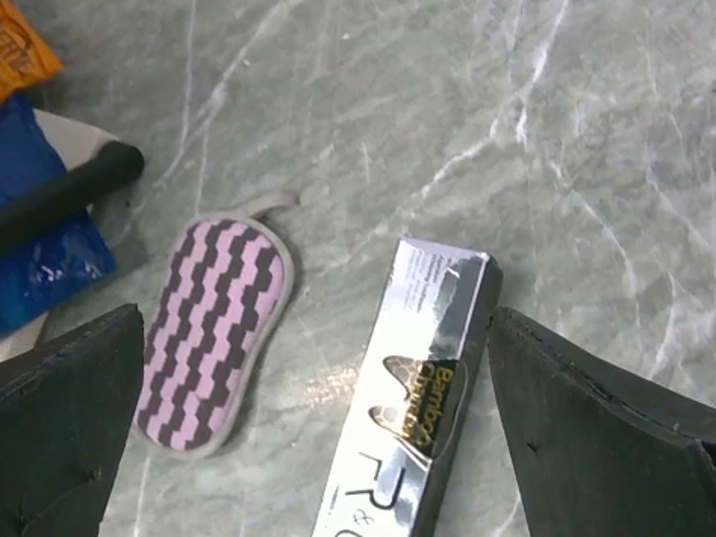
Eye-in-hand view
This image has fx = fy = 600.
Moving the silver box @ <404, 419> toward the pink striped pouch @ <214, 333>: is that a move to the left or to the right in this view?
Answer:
left
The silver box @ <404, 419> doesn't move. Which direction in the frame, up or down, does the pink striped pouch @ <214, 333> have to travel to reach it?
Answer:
down
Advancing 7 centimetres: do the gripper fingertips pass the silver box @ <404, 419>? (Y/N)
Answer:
Y
